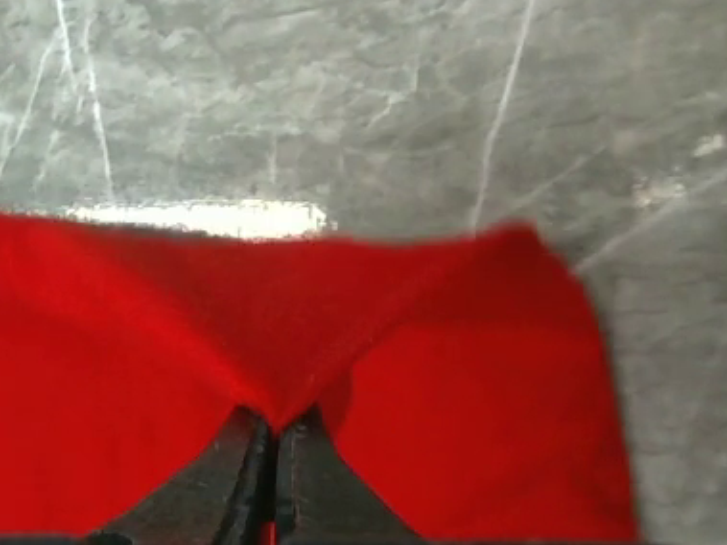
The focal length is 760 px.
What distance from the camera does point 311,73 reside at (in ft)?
0.890

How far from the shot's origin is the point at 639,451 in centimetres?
26.3

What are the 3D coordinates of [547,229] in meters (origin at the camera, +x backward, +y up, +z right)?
(-0.264, 0.014, 0.062)

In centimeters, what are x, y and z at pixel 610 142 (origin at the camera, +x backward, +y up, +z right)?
(-26.0, 4.3, 8.2)

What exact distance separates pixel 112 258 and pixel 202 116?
0.063 meters

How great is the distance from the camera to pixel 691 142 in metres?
0.257

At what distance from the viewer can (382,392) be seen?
270 mm

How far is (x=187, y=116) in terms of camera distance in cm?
27.7

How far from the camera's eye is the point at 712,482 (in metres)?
0.261

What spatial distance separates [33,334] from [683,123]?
0.814 ft

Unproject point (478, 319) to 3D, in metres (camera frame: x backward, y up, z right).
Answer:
(-0.266, -0.017, 0.040)

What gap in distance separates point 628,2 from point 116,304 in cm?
20.6

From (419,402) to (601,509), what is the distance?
72 millimetres

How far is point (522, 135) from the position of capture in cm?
26.3

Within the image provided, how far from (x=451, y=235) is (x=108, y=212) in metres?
0.129

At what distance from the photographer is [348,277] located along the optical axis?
0.875ft

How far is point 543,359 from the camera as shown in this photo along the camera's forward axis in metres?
0.264

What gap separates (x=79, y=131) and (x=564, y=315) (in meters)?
0.191
